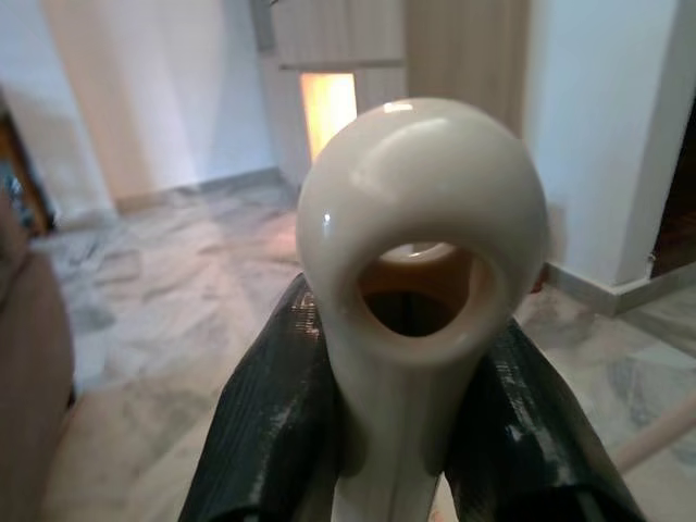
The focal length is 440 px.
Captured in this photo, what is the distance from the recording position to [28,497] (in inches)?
33.37

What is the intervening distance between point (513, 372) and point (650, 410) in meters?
1.168

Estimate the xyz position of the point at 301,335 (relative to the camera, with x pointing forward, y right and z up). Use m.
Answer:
(0.067, -0.008, -0.011)

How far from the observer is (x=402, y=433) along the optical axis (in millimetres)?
65

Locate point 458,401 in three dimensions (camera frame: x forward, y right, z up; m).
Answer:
(0.065, 0.015, -0.021)

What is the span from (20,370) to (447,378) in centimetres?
107.5

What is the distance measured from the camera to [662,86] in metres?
1.029

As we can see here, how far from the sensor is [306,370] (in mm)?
64

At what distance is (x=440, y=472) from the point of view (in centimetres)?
8.1

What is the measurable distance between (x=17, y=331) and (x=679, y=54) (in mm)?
1541

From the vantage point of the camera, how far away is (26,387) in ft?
2.891

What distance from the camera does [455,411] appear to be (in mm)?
67

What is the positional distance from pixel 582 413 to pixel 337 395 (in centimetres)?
3.8

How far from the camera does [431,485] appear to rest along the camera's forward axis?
81 millimetres

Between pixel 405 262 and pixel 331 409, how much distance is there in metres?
0.024

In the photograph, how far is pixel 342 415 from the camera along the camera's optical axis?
2.64 inches

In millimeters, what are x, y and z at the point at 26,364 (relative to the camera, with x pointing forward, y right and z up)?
(892, -668, -212)
